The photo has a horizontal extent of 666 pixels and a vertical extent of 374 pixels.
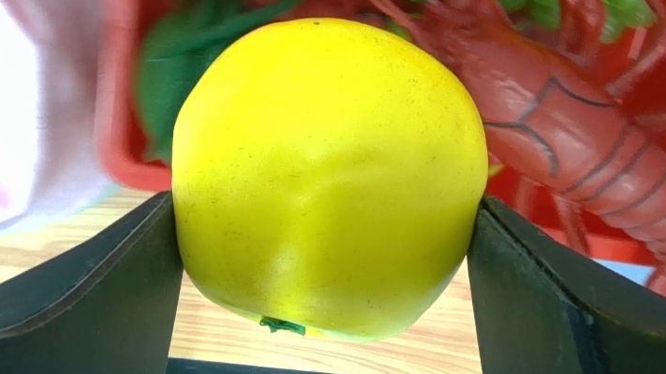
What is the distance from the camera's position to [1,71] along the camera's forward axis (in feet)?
0.75

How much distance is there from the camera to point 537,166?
0.815ft

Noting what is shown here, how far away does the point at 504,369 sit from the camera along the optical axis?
11.5 cm

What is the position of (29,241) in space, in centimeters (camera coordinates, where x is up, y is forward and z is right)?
(-3.4, 38.3, -19.4)

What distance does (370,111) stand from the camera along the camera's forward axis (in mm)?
115

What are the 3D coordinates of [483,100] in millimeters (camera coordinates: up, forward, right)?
(36, 242, 61)

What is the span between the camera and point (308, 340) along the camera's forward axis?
0.41 metres

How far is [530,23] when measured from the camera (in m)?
0.31

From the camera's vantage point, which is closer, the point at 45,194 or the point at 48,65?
the point at 48,65

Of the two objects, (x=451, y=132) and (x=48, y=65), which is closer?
(x=451, y=132)

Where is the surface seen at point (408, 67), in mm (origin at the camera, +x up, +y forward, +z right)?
(25, 121, 15)

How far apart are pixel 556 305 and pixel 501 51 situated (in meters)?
0.17

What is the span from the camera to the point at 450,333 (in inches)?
16.39

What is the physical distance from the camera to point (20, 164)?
241 mm

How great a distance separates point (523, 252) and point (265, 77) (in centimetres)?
5.8

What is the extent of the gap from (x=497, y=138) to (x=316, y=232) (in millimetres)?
154

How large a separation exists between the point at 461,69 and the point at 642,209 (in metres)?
0.09

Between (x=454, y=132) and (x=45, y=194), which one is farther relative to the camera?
(x=45, y=194)

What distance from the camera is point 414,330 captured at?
413 millimetres

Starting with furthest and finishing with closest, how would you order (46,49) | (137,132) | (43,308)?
(137,132), (46,49), (43,308)

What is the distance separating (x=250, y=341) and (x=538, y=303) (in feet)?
1.13

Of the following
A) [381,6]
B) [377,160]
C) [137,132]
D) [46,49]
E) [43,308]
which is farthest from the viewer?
[137,132]

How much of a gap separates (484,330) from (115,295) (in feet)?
0.24
